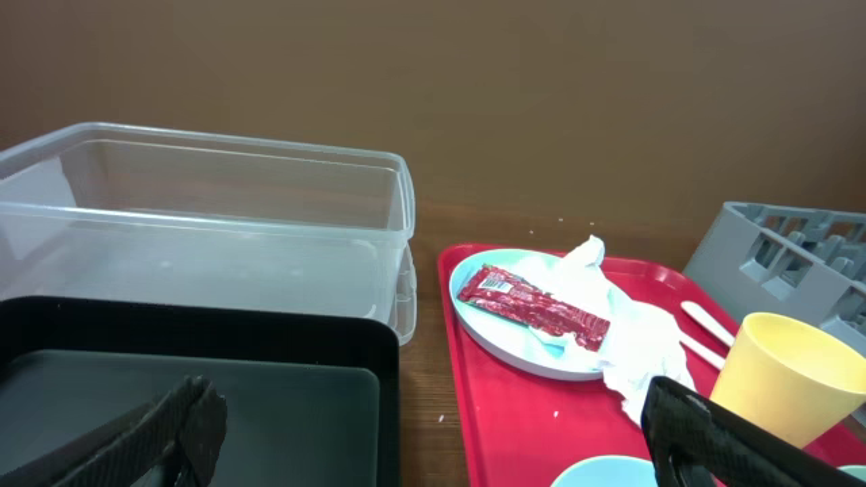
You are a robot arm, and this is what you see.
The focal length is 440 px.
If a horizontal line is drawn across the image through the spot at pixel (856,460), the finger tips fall above it.
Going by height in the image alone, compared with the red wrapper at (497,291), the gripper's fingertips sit lower.
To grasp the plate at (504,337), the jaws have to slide right.
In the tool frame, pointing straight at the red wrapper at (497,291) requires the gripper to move down.
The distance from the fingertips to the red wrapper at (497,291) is 323 millimeters.
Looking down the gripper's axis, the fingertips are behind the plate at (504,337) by 239 millimeters.
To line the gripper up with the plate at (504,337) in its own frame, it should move 61 millimeters to the right and 170 millimeters down.
